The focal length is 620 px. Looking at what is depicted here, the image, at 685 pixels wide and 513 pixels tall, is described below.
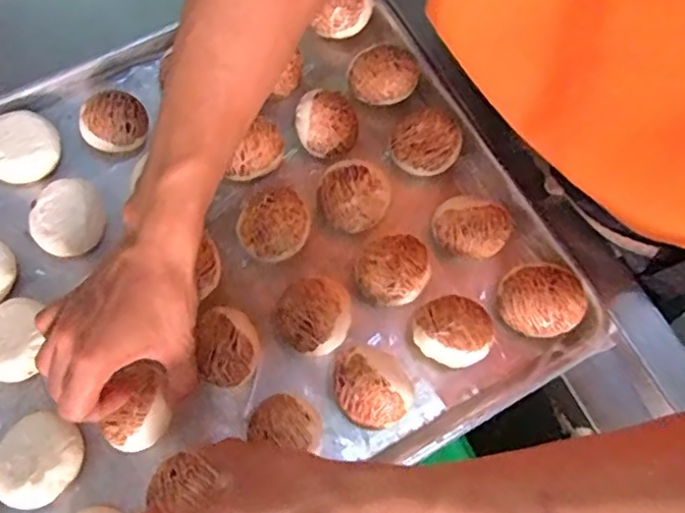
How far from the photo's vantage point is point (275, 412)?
42.2 cm

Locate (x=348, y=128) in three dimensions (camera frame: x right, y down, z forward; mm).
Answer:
(4, -104, 499)

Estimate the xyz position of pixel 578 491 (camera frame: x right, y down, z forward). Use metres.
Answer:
(0.112, 0.111, 0.314)

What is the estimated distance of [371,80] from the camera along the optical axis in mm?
511

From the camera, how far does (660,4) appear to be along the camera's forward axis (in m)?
0.260

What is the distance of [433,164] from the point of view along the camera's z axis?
0.497m

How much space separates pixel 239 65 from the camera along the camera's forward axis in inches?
14.38

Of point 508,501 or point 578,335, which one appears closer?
point 508,501

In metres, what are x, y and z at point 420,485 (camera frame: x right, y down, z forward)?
(0.039, 0.117, 0.330)

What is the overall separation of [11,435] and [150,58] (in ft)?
1.062

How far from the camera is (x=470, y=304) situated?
455mm

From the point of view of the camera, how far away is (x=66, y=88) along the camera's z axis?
497 millimetres

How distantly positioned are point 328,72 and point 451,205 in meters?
0.169

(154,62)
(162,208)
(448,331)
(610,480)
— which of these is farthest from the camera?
(154,62)

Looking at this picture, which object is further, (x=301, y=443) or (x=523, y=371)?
(x=523, y=371)

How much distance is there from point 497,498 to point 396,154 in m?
0.275

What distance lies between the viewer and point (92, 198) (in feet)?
1.479

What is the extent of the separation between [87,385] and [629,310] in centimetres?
39.9

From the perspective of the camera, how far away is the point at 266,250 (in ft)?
1.523

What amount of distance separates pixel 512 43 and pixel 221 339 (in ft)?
0.875

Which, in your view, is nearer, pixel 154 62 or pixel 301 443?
pixel 301 443

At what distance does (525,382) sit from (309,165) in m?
0.236

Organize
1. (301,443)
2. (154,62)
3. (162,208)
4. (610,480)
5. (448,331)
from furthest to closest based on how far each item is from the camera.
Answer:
1. (154,62)
2. (448,331)
3. (301,443)
4. (162,208)
5. (610,480)
